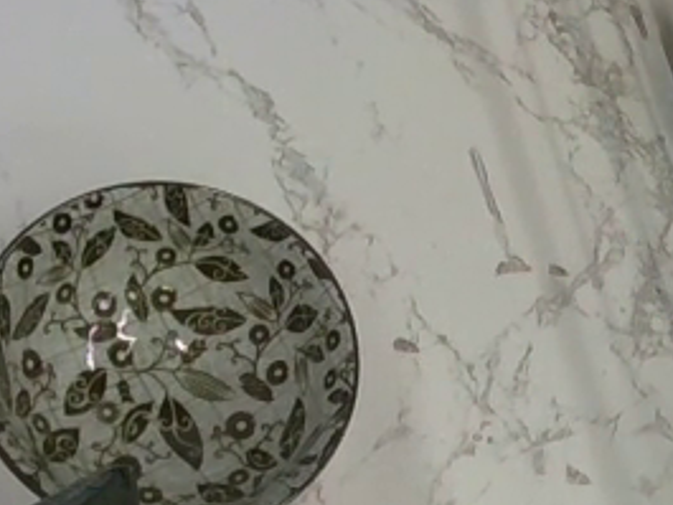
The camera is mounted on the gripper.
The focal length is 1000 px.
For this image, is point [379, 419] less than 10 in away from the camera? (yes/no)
no
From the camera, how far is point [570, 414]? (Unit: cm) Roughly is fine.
About 39 cm.
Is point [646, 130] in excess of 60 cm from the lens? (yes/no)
no
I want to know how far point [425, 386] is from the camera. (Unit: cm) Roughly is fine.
About 39 cm.
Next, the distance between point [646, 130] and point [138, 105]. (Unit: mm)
About 231 mm, straight-line.
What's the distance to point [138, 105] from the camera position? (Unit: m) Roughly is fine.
0.41 m, roughly.
